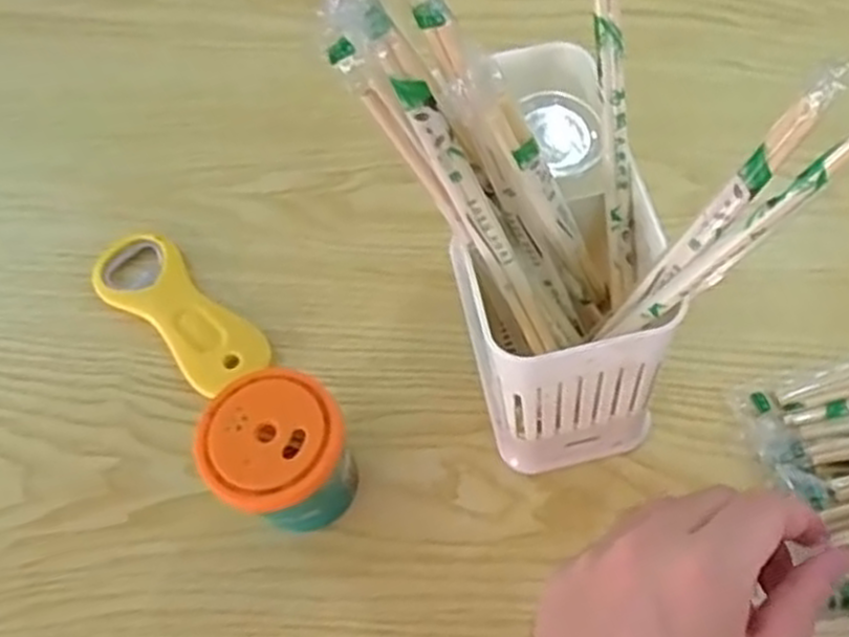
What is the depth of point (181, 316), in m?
0.45
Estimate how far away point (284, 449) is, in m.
0.34
